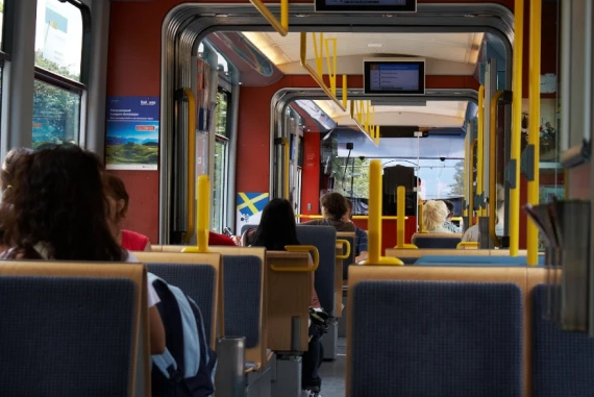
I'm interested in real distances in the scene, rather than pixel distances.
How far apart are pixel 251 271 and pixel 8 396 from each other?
2.39m

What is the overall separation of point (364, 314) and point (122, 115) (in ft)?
17.4

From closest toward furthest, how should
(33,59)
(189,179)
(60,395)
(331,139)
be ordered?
1. (60,395)
2. (33,59)
3. (189,179)
4. (331,139)

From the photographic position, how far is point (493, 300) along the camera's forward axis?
2.82 meters

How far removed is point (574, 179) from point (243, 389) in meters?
1.53

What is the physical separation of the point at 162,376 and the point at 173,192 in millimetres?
4741

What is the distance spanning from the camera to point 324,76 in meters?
13.2

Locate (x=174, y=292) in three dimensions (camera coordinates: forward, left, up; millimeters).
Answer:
(3140, 387, -296)

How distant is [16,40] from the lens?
604 cm

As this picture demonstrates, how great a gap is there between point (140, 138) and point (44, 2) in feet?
4.64

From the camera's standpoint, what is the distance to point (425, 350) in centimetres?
280

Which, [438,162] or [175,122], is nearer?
[175,122]

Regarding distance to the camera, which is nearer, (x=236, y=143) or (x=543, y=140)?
(x=543, y=140)

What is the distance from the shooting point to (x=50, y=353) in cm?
259

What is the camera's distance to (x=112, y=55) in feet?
25.6

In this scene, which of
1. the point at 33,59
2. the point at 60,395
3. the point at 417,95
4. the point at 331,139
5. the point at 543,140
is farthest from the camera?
the point at 331,139

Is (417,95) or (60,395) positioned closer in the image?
(60,395)

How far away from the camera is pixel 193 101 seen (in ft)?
25.1

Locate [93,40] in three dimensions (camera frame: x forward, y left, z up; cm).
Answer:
(765, 156, 121)

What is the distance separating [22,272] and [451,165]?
23.6m

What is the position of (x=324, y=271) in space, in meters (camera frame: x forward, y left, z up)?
(7.68, -0.21, -0.56)

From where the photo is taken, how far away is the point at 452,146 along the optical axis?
25.5m

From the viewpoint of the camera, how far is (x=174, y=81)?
799 centimetres
